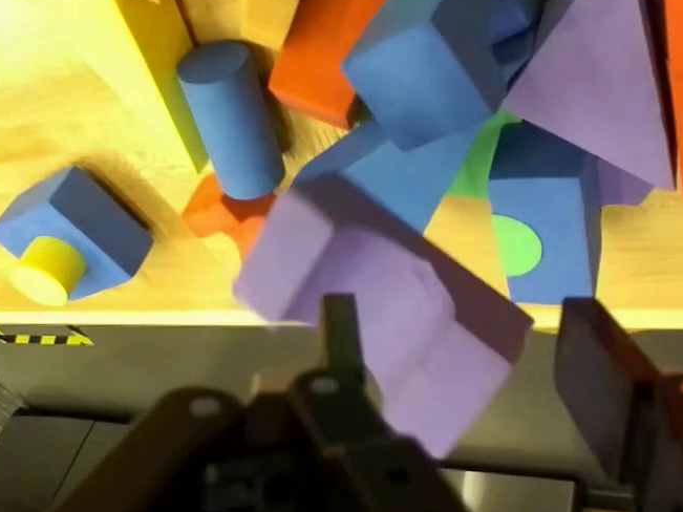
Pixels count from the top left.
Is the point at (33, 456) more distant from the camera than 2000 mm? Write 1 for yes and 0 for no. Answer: 1
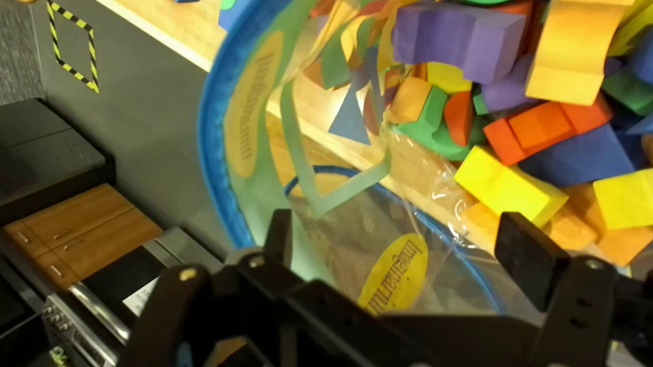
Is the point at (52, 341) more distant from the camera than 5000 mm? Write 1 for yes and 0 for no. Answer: 0
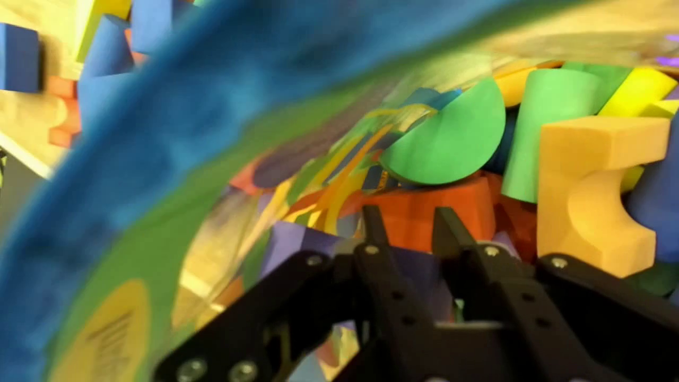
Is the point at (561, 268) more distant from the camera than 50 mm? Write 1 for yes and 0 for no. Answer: 1
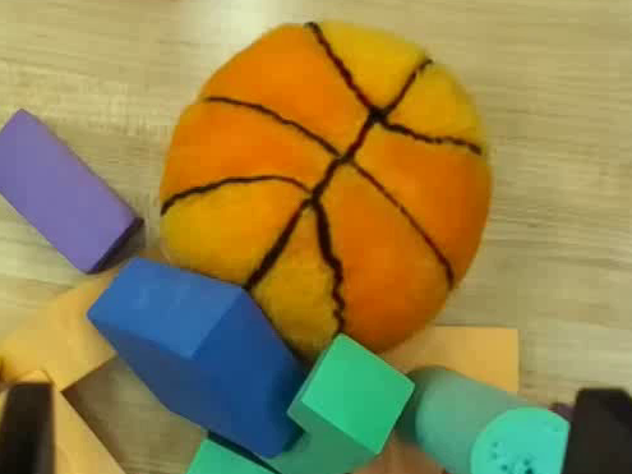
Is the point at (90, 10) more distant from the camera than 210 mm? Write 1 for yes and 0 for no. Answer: 1
